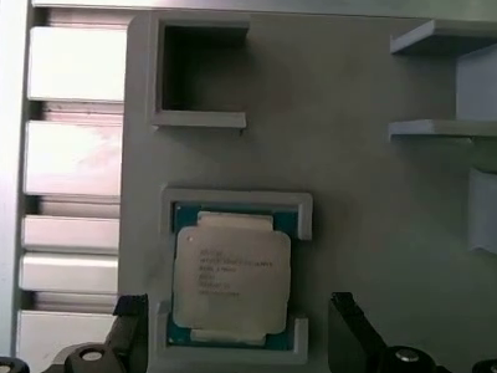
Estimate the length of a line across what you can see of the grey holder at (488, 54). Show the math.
True size: about 3.8 cm
Edges: (459, 23), (459, 136)
Size in the image = 136 - 23 = 113 px
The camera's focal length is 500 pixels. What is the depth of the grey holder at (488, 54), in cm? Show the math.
Distance = focal length * true size / size in the image = 500 * 3.8 / 113 = 16.8 cm
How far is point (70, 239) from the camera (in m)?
0.208
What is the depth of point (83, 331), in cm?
20.5
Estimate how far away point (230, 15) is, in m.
0.164
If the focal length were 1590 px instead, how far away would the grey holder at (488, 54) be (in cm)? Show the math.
Distance = focal length * true size / size in the image = 1590 * 3.8 / 113 = 53.5 cm
